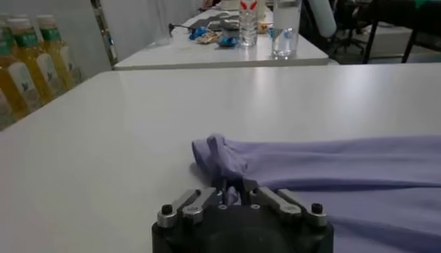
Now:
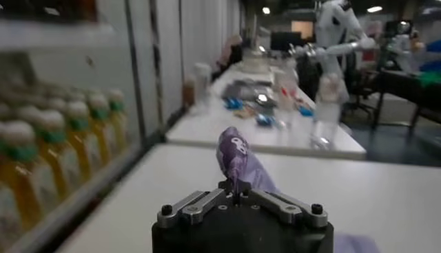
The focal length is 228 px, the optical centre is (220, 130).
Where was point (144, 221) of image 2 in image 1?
[61, 131]
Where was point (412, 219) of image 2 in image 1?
[358, 104]
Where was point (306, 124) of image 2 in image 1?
[270, 42]
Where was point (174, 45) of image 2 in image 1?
out of view
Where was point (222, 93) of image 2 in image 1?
[189, 27]
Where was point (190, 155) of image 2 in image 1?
[134, 77]
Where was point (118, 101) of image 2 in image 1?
[52, 29]
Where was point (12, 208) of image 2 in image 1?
out of view
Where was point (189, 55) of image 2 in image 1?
[164, 0]
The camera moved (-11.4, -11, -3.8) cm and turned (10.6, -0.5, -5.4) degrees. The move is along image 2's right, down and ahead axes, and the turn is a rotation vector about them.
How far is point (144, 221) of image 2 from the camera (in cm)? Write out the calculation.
Match in image 1: (61, 131)
Lens distortion: small
Without the rotation = (61, 131) rotated by (-10.6, 0.5, 5.4) degrees = (61, 158)
Parallax in x = 61 - 144 = -83 px
Pixels from centre = 61 - 220 = -159 px
Depth = (focal length · move right - pixels from centre · move ahead) / parallax = (228 · (-11.4) - (-159) · (-3.8)) / (-83) = (-2599.2 - 604.2) / (-83) = -3203.4 / (-83) = 38.6 cm
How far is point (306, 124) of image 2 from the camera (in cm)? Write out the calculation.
Match in image 1: (270, 42)
Lens distortion: small
Without the rotation = (270, 42) rotated by (-10.6, 0.5, 5.4) degrees = (275, 92)
Parallax in y = 92 - 124 = -32 px
Pixels from centre = 92 - 130 = -38 px
Depth = (focal length · move down - pixels from centre · move ahead) / parallax = (228 · (-11) - (-38) · (-3.8)) / (-32) = (-2508 - 144.4) / (-32) = -2652.4 / (-32) = 82.9 cm
